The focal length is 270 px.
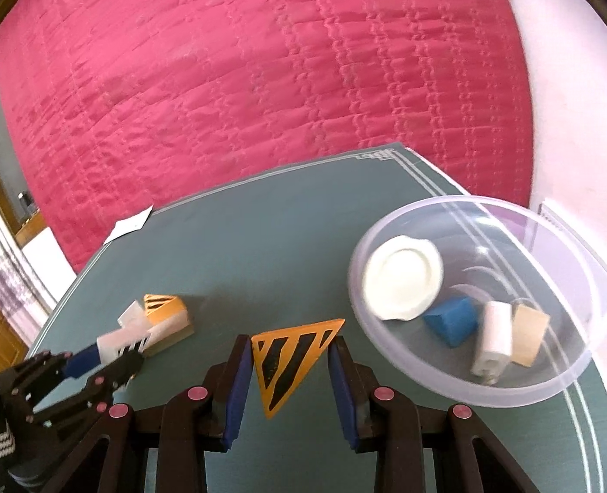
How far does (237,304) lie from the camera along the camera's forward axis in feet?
0.846

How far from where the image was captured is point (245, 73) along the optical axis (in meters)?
0.512

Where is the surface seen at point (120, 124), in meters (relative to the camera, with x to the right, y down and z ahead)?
(-0.484, -0.345, 0.545)

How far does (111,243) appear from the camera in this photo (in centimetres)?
55.2

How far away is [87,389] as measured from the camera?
0.110 m

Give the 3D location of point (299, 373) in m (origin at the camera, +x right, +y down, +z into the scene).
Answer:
(-0.001, 0.055, 0.107)

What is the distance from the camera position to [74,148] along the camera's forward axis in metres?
0.554

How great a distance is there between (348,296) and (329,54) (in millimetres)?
546

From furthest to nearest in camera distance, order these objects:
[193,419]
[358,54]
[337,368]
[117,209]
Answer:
[117,209] > [358,54] > [337,368] > [193,419]

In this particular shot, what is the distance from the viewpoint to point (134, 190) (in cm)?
64.0

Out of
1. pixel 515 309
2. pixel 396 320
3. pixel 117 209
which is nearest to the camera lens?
pixel 515 309

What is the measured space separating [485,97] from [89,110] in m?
1.079

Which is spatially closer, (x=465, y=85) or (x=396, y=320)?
(x=396, y=320)

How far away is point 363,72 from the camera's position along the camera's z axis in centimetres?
51.4

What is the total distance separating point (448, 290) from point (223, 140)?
1.916 feet

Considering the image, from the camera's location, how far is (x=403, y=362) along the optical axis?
13.2cm

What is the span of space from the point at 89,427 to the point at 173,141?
65.7cm

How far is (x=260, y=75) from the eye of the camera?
0.516 meters

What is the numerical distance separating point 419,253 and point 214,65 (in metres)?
0.598

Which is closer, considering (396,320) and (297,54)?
(396,320)

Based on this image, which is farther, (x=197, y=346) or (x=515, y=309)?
(x=197, y=346)

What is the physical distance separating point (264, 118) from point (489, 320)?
59.6 cm

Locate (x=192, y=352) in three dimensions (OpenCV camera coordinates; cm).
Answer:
(-10.2, 9.6, 21.7)
